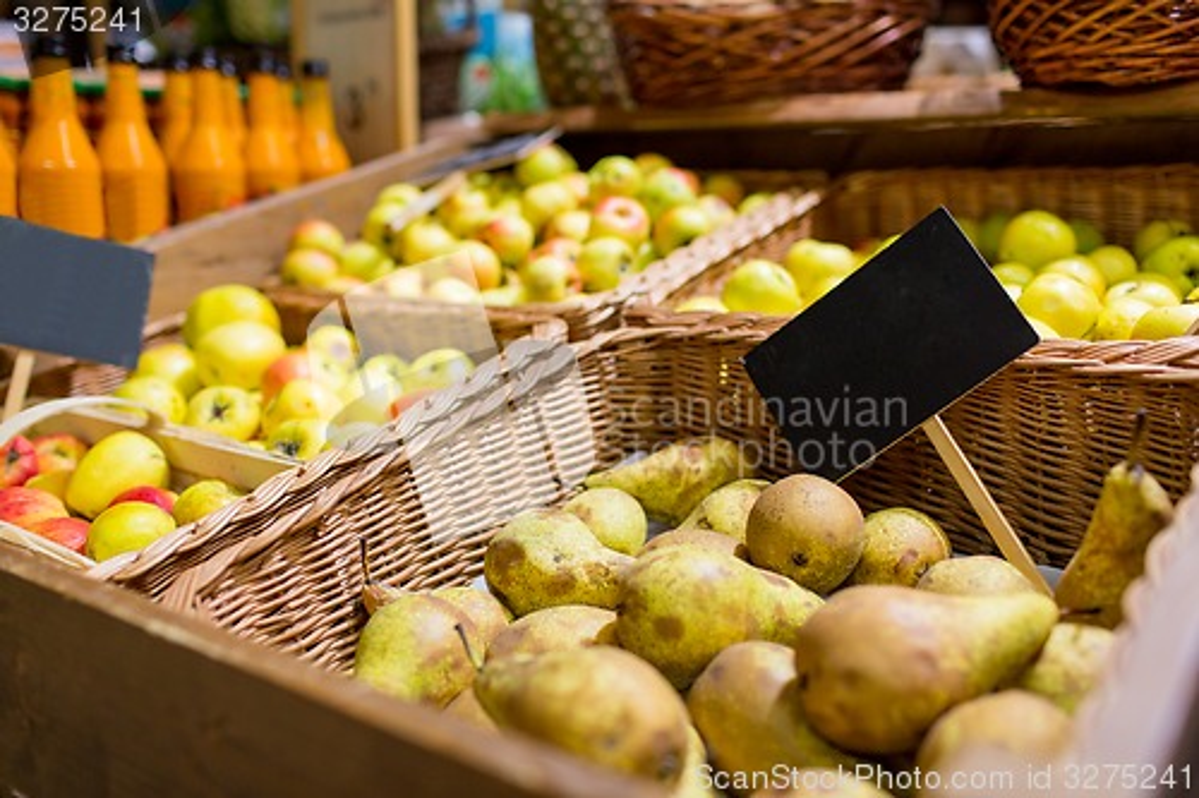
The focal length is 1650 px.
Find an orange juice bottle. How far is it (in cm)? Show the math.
Location: (58, 152)
Edge pixels: (46, 37), (68, 231)
Size in pixels = √((68 - 46)² + (231 - 37)²) = 195 px
True size ≈ 21.0 cm
Distance from the camera = focal length · true size / size in pixels = 1650 · 21.0 / 195 = 177.7 cm
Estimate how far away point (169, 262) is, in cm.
189.1
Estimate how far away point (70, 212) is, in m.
1.79
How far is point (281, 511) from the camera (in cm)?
124.2
